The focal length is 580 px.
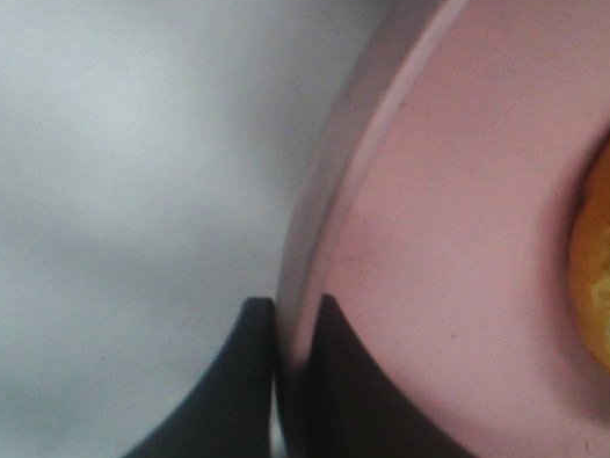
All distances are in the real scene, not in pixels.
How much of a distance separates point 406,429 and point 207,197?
140 millimetres

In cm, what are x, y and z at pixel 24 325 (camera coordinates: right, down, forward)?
(-9.3, 3.2, 19.3)

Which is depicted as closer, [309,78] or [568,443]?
[568,443]

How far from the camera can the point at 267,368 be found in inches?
3.68

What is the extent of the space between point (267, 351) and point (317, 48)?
132mm

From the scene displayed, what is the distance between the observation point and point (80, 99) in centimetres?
17.2

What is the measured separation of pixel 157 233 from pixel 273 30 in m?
0.080

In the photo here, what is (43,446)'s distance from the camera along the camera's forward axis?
0.703 feet

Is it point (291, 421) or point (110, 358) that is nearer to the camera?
point (291, 421)

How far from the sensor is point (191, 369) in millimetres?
231

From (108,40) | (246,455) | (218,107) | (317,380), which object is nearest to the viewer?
(246,455)

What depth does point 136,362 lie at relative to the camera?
0.218 meters

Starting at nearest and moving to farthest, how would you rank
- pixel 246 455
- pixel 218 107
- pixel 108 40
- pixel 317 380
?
1. pixel 246 455
2. pixel 317 380
3. pixel 108 40
4. pixel 218 107

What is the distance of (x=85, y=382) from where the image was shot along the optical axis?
211 millimetres

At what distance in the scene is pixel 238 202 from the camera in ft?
0.688

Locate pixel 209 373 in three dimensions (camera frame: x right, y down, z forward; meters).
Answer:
(-0.015, 0.022, 0.090)

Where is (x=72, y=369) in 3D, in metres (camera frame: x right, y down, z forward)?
(-0.082, 0.049, 0.207)

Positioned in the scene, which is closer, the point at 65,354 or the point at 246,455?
the point at 246,455

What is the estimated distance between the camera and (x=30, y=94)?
166 mm

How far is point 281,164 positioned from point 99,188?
6.4 centimetres

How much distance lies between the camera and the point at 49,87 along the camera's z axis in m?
0.167

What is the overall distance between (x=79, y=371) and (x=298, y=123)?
118 mm

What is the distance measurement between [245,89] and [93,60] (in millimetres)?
50
